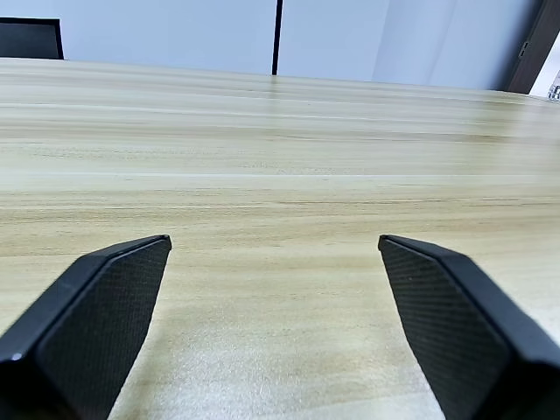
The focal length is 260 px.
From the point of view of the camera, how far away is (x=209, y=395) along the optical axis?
8.1cm

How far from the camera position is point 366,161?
0.244 m

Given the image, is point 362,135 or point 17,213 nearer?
point 17,213

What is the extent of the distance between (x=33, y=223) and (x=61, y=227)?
16mm

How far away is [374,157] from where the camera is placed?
255 mm

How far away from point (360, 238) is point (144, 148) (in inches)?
7.56

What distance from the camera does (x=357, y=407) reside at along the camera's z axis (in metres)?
0.081

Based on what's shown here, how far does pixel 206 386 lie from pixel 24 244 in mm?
115

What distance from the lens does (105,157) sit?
0.207 m

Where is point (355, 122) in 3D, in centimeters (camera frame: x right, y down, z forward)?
(10.9, -14.6, 37.2)

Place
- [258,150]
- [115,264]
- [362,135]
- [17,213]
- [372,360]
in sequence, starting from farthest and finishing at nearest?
[362,135] → [258,150] → [17,213] → [372,360] → [115,264]

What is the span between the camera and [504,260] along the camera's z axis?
0.473ft

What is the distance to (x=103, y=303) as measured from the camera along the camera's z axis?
63mm

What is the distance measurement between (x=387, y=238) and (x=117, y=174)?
0.179 metres

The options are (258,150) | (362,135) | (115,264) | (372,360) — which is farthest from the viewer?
(362,135)

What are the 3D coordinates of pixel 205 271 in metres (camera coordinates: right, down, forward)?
(-0.033, 0.020, 0.120)

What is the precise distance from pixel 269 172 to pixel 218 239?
88 mm

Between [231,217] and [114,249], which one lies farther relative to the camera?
[231,217]

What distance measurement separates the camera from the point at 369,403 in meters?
0.081

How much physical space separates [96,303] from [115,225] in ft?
0.313

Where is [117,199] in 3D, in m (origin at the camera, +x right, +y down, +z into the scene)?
(-0.097, -0.017, 0.162)

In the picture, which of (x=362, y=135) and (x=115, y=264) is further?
(x=362, y=135)

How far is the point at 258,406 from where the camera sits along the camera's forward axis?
8.1 centimetres
